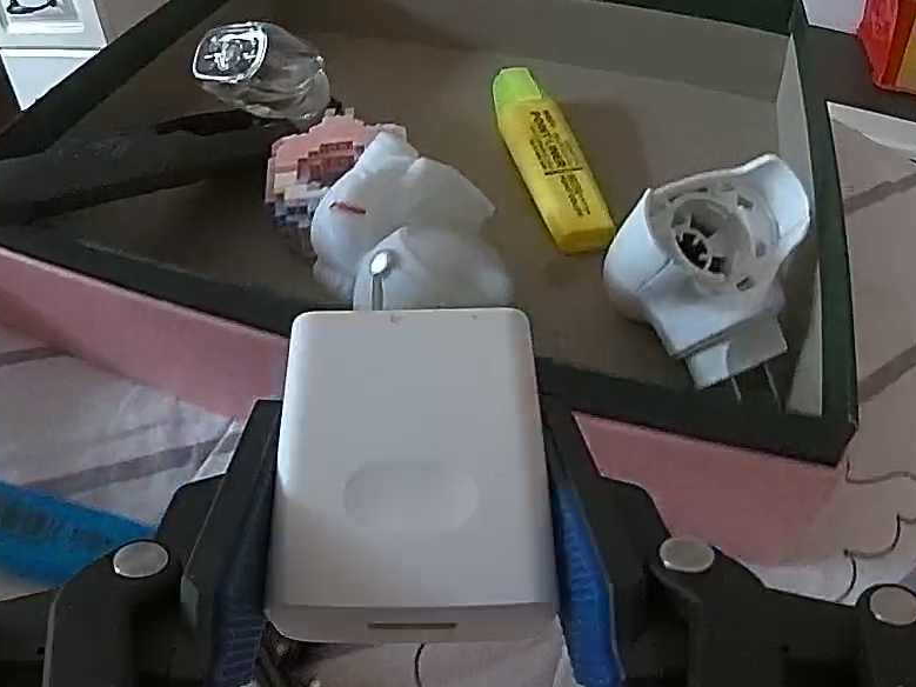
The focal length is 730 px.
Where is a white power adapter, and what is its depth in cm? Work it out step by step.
Position in the image: (410, 472)
Edge pixels: (276, 476), (546, 473)
Size in pixels = sqrt((546 - 276)^2 + (476 - 473)^2) = 270 px
Actual size: about 3.6 cm
Distance = focal length * actual size / size in pixels = 730 * 3.6 / 270 = 9.7 cm
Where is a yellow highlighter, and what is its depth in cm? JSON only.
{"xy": [548, 160], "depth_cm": 25.9}
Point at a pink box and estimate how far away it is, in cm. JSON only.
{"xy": [711, 479], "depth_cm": 14.0}
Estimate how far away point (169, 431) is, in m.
0.202
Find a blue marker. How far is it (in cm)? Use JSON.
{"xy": [11, 519], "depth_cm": 16.5}
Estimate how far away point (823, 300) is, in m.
0.159
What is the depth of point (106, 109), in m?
0.280
